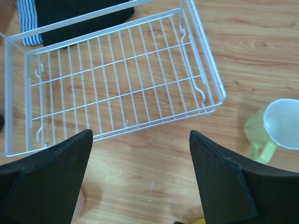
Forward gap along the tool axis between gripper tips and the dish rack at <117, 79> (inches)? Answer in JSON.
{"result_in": 10.9}
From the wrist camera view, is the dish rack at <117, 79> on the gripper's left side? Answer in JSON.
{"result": true}
